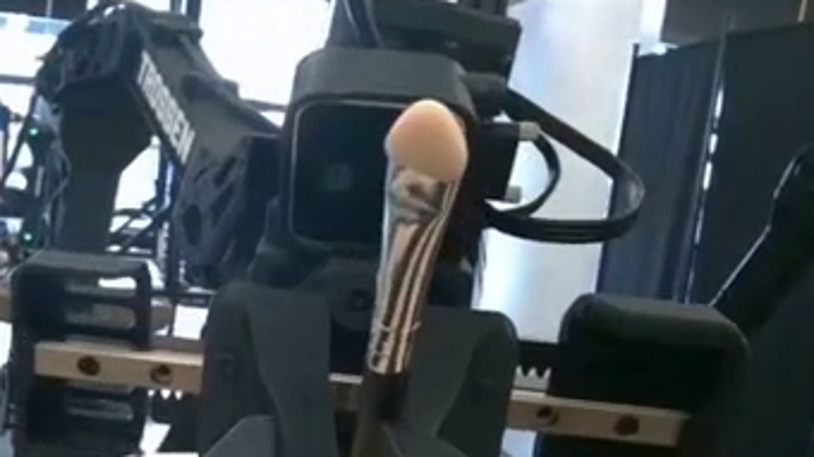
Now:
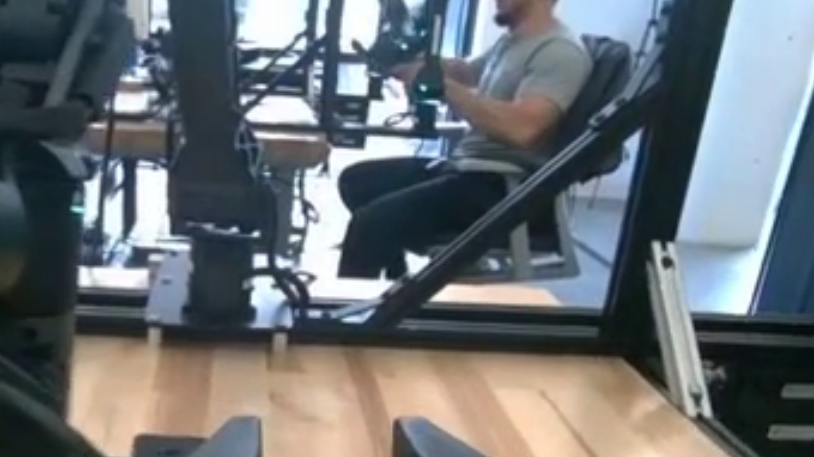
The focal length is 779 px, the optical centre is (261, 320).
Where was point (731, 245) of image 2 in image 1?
hidden
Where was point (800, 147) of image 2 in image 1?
hidden
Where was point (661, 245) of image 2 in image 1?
hidden
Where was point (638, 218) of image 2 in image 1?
hidden
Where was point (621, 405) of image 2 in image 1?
out of view
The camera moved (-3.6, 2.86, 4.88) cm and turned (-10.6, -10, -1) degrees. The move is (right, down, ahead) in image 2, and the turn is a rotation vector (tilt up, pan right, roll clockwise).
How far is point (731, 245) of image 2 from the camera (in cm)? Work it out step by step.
Match in image 1: hidden, so can't triangulate
Estimated depth ≈ 330.3 cm
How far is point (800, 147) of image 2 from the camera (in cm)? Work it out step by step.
Match in image 1: hidden, so can't triangulate
Estimated depth ≈ 253.1 cm
